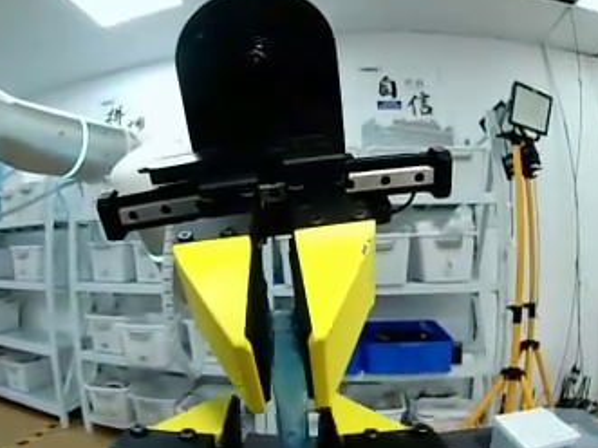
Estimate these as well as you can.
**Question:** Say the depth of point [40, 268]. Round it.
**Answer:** About 202 cm.

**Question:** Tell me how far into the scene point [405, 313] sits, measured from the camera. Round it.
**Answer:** About 223 cm.

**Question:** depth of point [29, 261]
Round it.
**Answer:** About 201 cm.

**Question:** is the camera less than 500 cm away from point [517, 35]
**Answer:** Yes.

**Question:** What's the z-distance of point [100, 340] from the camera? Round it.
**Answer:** About 194 cm.

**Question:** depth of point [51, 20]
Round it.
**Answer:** About 187 cm.

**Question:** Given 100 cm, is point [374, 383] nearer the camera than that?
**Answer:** No.

